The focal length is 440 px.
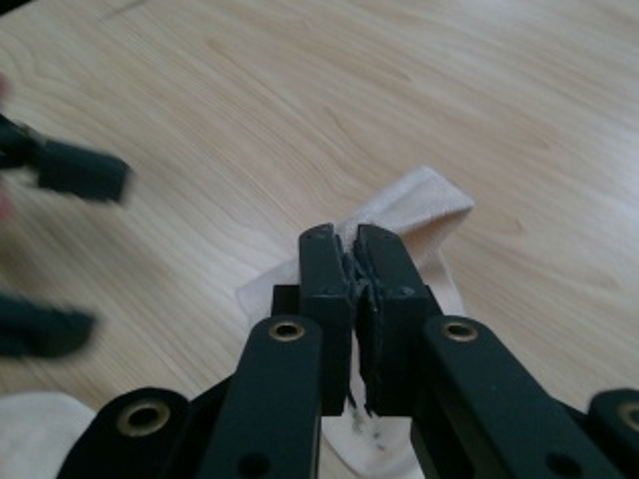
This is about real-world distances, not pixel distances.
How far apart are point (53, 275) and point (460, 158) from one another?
23.4 centimetres

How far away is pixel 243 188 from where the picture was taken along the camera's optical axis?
0.253 m

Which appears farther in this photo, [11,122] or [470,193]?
[470,193]

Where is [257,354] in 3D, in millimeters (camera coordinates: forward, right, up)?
(63, -9, -17)

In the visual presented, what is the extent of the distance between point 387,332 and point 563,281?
0.180 metres

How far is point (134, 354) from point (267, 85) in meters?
0.192

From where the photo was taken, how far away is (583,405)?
18.7 cm

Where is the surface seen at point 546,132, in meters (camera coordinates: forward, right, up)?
(0.269, 0.138, 0.065)

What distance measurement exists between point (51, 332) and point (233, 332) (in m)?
0.086

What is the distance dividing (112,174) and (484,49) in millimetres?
262

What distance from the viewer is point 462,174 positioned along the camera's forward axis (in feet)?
0.832

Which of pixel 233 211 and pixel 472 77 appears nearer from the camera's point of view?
pixel 233 211

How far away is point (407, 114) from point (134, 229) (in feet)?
0.588

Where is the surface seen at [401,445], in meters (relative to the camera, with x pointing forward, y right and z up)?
(0.181, 0.034, -0.085)

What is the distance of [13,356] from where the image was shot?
0.442 feet

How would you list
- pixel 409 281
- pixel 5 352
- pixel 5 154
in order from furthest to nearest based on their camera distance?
pixel 5 154
pixel 5 352
pixel 409 281

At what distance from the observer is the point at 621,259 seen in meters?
0.222

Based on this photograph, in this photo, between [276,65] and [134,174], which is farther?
[276,65]

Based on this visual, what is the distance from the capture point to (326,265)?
0.081 metres

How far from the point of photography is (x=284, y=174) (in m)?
0.257

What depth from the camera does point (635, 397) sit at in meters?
0.057

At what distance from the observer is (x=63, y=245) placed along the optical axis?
0.777ft

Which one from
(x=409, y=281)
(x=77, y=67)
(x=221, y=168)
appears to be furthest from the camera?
(x=77, y=67)
